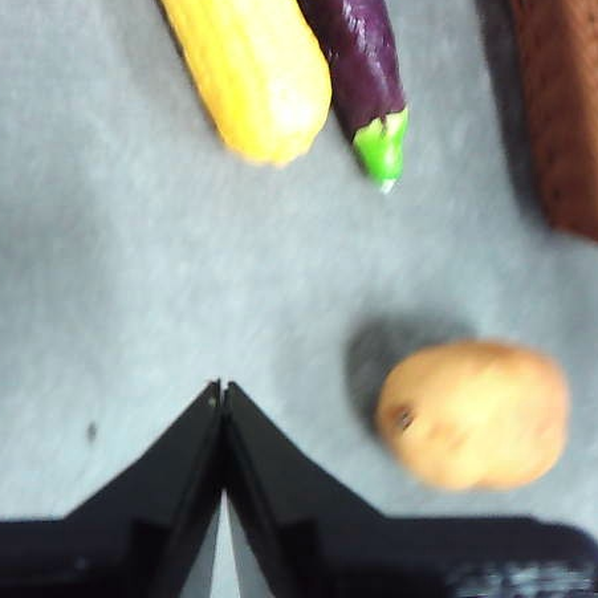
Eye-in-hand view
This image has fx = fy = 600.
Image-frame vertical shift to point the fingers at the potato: Down
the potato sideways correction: 9.1 centimetres to the right
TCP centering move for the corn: 0.6 centimetres to the right, 7.2 centimetres up
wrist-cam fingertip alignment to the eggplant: 5.2 centimetres to the right, 7.7 centimetres up
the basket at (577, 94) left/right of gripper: Right
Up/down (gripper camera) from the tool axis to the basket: Up
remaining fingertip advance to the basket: 20.6 centimetres
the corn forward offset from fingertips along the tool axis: 10.7 centimetres
